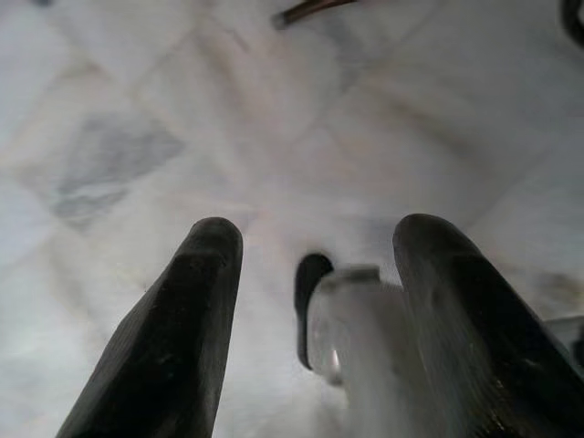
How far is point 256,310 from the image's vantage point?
0.649 m

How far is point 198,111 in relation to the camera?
65.6 cm

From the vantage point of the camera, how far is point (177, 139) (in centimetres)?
65.5

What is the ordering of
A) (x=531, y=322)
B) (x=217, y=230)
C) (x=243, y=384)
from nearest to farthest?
(x=531, y=322)
(x=217, y=230)
(x=243, y=384)

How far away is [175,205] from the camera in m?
0.654

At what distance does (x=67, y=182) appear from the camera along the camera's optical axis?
2.157ft

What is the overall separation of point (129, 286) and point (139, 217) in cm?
12.1

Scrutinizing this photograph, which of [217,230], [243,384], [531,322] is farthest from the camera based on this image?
[243,384]

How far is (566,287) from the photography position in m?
0.704

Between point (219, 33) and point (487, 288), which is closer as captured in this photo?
point (487, 288)

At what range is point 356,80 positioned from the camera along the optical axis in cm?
67.4

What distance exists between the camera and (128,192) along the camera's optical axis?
65.6 centimetres

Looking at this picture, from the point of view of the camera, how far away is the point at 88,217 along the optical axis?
0.656m

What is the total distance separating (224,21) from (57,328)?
2.032ft

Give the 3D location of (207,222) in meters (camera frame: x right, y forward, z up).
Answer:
(-0.022, 0.095, -0.001)

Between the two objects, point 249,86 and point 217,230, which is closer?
point 217,230

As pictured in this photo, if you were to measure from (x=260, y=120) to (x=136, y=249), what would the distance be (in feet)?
1.028

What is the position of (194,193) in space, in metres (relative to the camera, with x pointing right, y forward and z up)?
(-0.173, 0.654, 0.044)

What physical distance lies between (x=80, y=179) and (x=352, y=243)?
49.1cm

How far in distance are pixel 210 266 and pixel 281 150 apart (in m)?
0.598

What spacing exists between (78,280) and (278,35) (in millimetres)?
560

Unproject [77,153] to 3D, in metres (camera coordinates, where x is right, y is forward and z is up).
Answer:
(-0.383, 0.658, 0.116)

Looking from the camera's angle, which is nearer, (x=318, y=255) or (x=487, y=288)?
(x=487, y=288)
